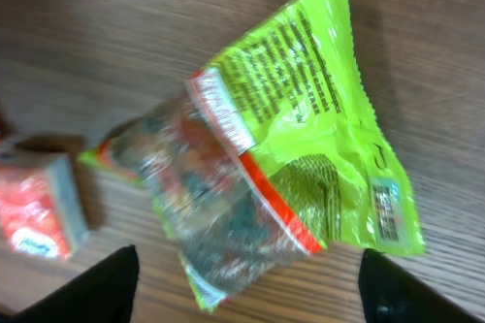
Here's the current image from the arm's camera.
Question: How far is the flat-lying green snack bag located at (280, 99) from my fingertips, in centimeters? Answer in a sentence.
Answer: Measured at the fingertips, my distance to the flat-lying green snack bag located at (280, 99) is 7.8 cm.

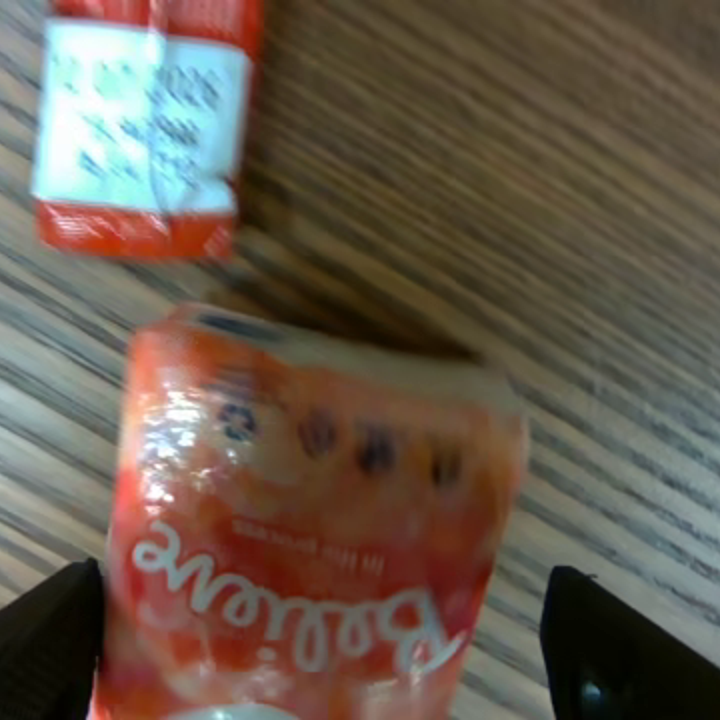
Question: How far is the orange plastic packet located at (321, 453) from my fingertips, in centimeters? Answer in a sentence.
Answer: Measured at the fingertips, my distance to the orange plastic packet located at (321, 453) is 2.8 cm.

